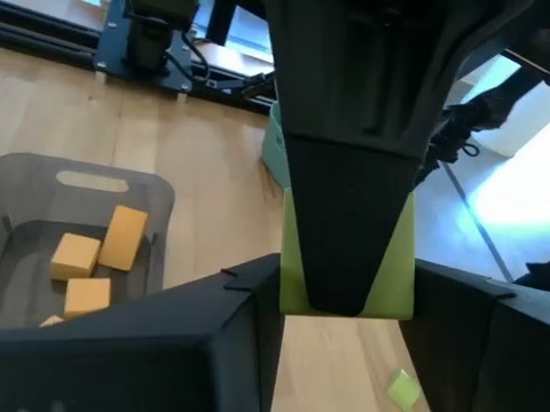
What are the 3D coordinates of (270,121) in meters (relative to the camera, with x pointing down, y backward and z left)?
(-0.121, -0.538, 0.004)

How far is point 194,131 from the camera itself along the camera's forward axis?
569mm

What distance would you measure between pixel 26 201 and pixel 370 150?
0.389 m

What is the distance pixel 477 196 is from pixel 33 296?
8.891 ft

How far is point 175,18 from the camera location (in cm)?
49.5

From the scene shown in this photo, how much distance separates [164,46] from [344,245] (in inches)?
21.71

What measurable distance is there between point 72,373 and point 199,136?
54.4cm

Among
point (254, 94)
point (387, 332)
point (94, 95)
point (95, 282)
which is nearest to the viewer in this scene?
point (95, 282)

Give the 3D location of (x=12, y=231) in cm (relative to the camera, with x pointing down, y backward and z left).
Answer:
(2.4, -36.8, 24.3)

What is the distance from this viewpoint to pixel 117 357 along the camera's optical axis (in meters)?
0.042

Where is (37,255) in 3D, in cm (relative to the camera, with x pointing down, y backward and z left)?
(4.6, -36.4, 21.8)

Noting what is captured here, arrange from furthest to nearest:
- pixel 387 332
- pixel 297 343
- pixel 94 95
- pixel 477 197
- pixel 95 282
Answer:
pixel 477 197 > pixel 94 95 > pixel 387 332 > pixel 297 343 > pixel 95 282

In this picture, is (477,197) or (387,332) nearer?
(387,332)

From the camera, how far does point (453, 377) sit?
7.0 cm

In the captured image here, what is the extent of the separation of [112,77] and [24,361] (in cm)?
57.5

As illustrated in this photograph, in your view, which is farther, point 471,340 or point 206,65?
point 206,65

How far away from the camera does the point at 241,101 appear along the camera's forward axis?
0.639 meters

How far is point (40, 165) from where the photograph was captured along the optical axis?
0.344 meters

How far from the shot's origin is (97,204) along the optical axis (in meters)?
0.386

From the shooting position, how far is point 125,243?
378 mm

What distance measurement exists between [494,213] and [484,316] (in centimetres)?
278.3

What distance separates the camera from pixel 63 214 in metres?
0.387

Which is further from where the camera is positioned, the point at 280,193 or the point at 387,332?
the point at 280,193
